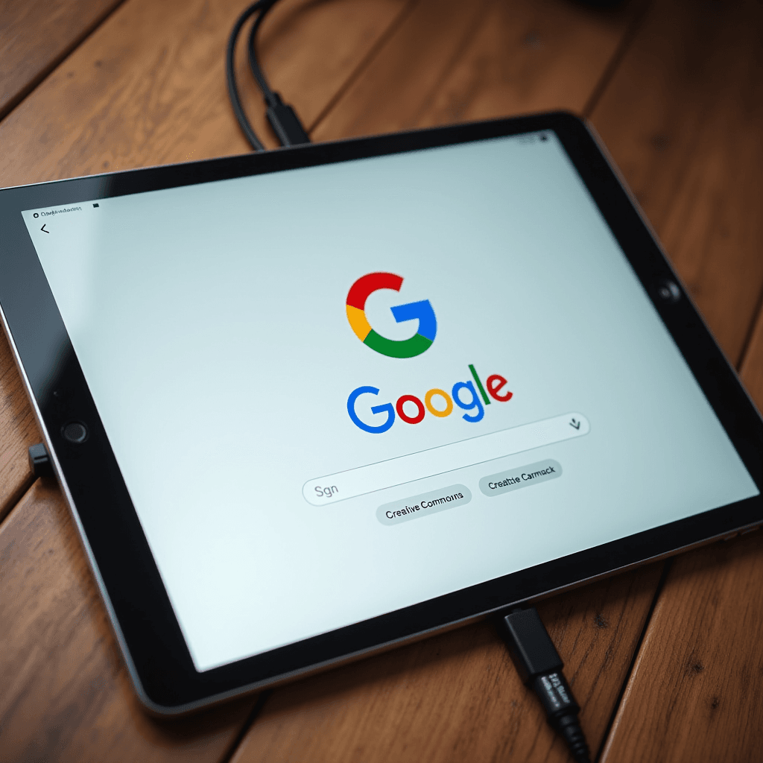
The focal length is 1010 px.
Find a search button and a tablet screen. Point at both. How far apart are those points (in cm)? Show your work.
Search button: pixel (423, 504), depth ≈ 32.3 cm
Tablet screen: pixel (375, 382), depth ≈ 33.5 cm
Offset across the image ≈ 4.2 cm
Depth offset = 33.5 - 32.3 = 1.2 cm
Total distance = √(offset across the image² + depth offset²) = √(4.2² + 1.2²) = 4.4 cm
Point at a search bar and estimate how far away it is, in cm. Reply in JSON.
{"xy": [442, 458], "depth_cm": 33.2}
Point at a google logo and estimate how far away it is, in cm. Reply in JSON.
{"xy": [431, 396], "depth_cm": 34.0}
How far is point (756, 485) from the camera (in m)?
0.36
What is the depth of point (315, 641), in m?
0.30
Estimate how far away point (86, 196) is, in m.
0.33
